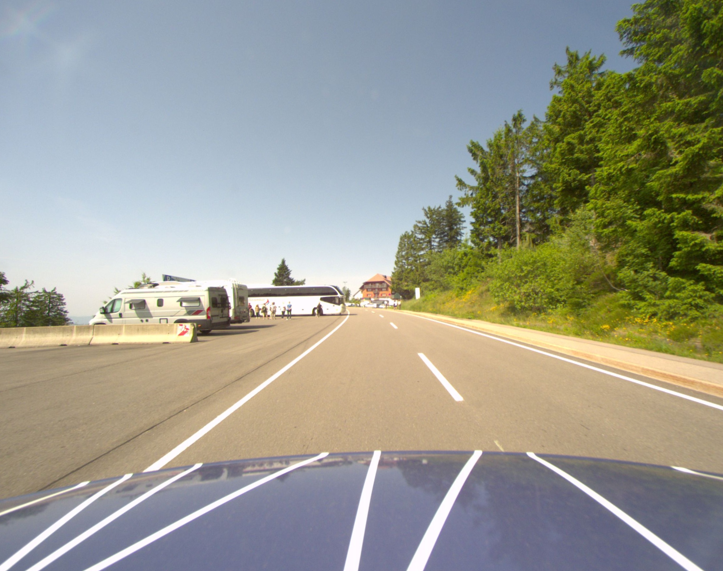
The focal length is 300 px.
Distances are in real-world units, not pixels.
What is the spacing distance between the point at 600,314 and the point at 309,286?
2651cm

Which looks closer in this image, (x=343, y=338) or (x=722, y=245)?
(x=722, y=245)

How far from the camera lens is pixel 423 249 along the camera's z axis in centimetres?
6757

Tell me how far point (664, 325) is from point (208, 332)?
19.7 meters

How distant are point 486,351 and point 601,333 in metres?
5.72

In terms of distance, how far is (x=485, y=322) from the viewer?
1960cm

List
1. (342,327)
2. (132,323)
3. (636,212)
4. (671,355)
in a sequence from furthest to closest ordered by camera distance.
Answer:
(342,327) > (132,323) > (636,212) > (671,355)

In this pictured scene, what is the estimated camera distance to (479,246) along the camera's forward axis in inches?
1226

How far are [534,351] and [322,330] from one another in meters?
11.3

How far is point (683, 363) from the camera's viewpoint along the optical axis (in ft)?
21.8

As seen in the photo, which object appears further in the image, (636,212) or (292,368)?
(636,212)

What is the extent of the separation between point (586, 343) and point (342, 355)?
8.45 meters

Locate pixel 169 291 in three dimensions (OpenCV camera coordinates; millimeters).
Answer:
(-9302, 339, 15093)

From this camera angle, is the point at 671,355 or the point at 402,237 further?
the point at 402,237

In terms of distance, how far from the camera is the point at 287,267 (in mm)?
68135

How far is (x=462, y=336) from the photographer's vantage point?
12.7 meters

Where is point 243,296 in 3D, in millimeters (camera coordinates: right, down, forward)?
(-7504, 732, 19699)

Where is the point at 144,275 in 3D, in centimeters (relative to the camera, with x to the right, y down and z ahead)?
(-2011, -85, 2914)

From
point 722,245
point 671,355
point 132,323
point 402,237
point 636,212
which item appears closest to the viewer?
point 671,355

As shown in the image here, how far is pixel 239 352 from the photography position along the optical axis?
1058cm

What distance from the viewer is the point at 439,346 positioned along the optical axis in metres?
10.2

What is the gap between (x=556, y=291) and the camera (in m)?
16.5

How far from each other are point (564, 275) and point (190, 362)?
52.3ft
